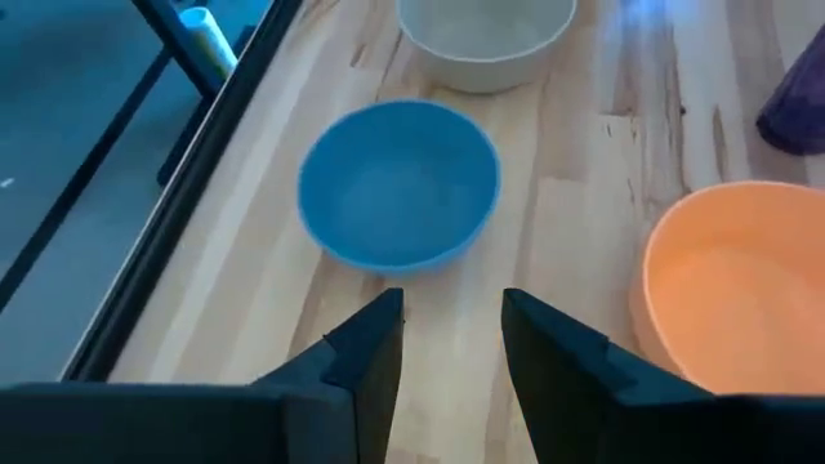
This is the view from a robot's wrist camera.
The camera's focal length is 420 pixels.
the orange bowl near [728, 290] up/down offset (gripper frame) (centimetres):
8.8 down
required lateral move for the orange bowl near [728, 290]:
right
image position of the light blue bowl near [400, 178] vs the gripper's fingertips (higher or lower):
higher
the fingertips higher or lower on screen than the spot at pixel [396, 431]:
higher
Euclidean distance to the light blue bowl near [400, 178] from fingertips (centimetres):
28.2
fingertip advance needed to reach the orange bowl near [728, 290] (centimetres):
18.0
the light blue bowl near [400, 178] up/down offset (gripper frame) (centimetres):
2.5 down
